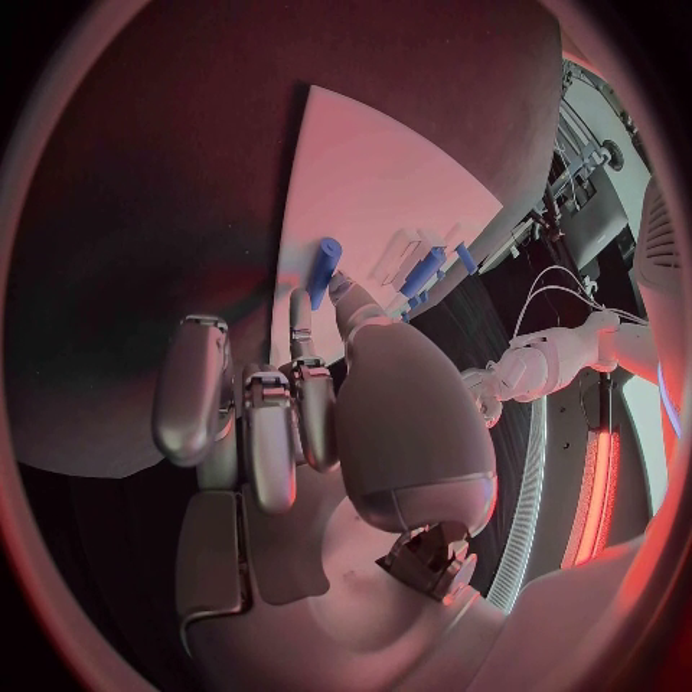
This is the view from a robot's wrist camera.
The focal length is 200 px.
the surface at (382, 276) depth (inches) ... 7.3
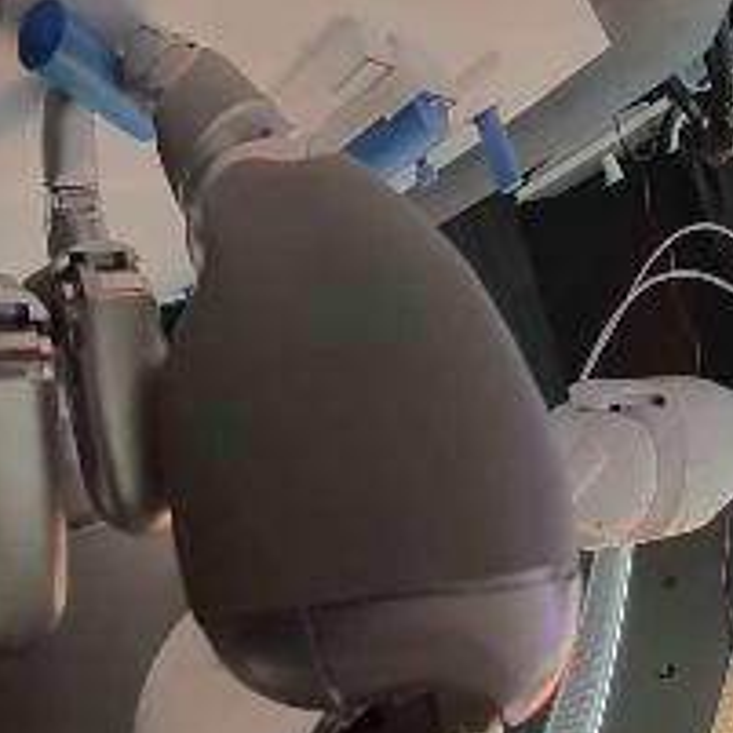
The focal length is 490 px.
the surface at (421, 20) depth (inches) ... 6.5
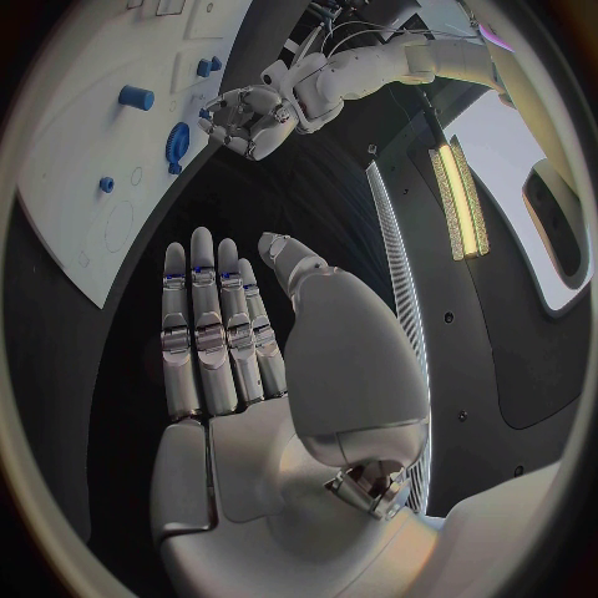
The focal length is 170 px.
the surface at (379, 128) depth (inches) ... 89.9
